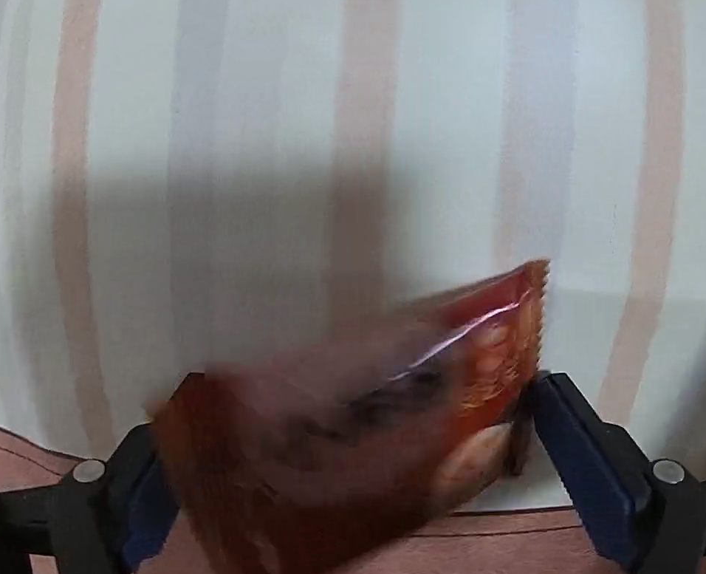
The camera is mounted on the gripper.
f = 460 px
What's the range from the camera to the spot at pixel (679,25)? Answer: 7.8 centimetres
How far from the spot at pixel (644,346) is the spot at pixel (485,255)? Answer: 5.5 centimetres
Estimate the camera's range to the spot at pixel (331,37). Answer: 8.9 centimetres
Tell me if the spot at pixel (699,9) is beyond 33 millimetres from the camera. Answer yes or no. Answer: Yes
